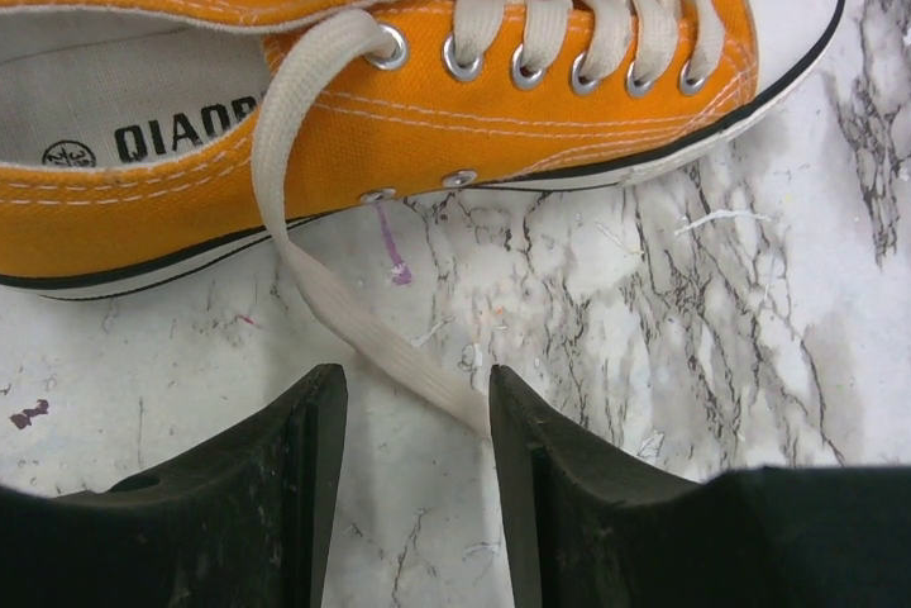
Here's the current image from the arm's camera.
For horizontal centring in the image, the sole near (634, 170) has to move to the left.
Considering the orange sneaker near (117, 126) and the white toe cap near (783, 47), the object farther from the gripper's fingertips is the white toe cap.
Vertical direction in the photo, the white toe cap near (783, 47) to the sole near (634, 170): down.
